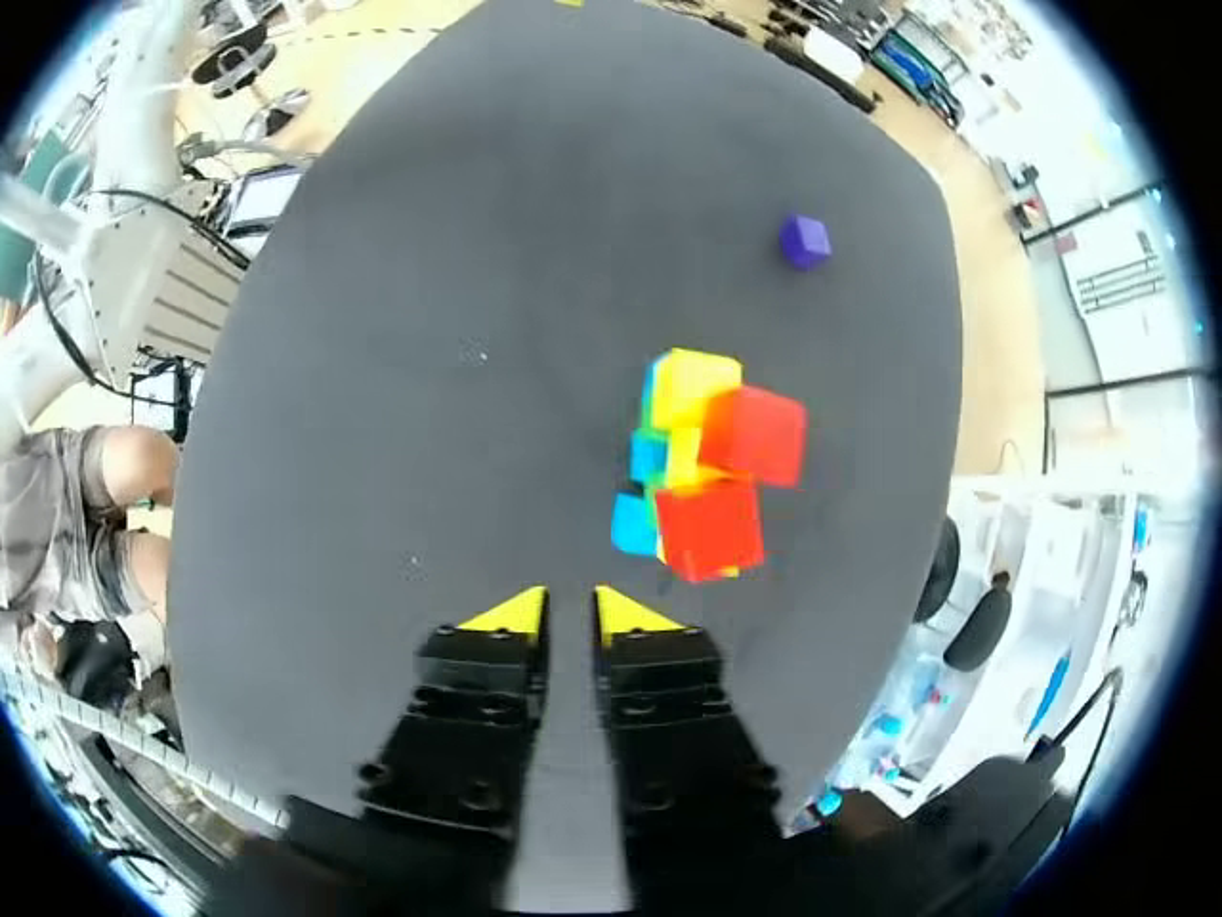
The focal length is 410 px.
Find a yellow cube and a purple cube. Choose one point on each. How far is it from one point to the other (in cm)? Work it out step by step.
Yellow cube: pixel (690, 377), depth ≈ 15.8 cm
Purple cube: pixel (804, 237), depth ≈ 24.5 cm
Gap across the image ≈ 18.0 cm
Depth gap = 24.5 - 15.8 = 8.7 cm
Total distance = √(gap across the image² + depth gap²) = √(18.0² + 8.7²) = 20.0 cm
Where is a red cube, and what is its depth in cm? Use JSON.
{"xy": [753, 434], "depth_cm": 13.3}
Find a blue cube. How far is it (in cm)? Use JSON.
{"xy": [634, 533], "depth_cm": 21.8}
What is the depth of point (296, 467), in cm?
21.8
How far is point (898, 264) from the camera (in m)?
0.282
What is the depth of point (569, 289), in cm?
24.4
